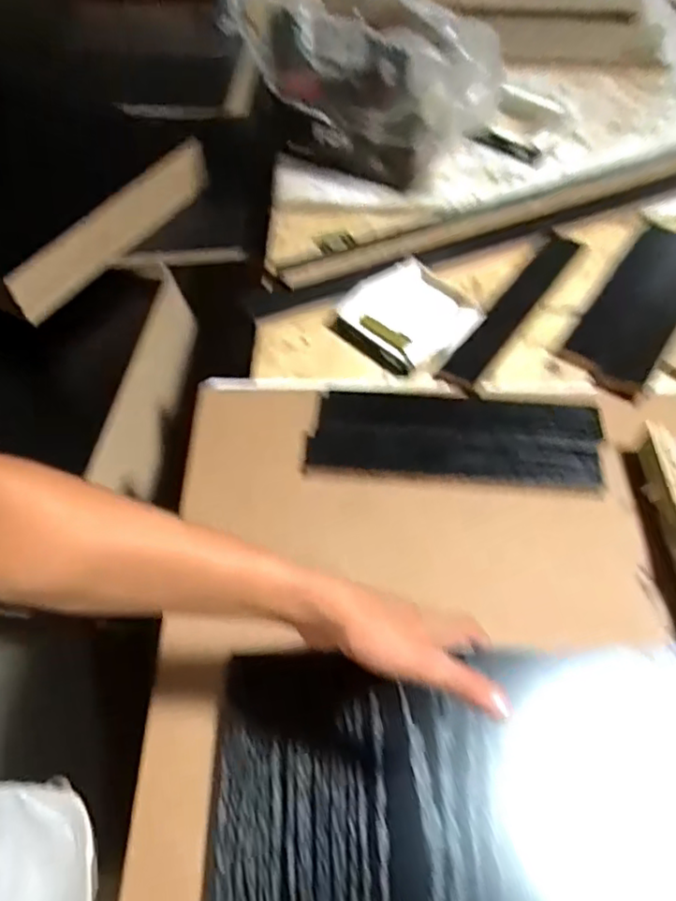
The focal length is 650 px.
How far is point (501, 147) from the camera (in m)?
0.955
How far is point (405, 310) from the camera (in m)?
0.763
